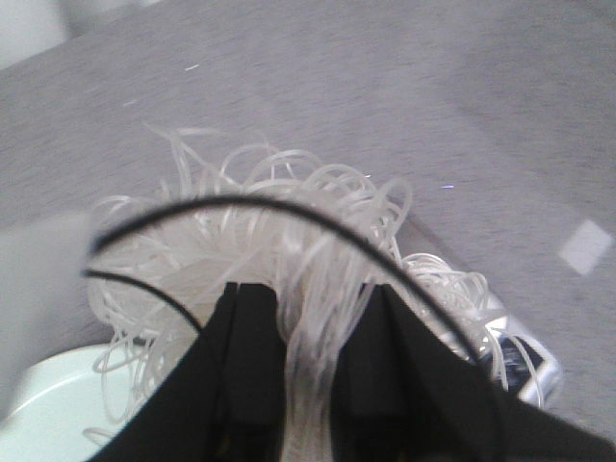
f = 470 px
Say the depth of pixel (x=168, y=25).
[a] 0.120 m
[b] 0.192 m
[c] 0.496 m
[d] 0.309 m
c
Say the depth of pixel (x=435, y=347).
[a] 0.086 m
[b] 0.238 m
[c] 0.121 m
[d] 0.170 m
a
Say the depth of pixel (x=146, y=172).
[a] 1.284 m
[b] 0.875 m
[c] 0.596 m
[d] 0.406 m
d
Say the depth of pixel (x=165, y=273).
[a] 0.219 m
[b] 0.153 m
b
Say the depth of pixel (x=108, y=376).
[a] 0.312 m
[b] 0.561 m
a
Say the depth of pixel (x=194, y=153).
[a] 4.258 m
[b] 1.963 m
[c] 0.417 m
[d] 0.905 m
c
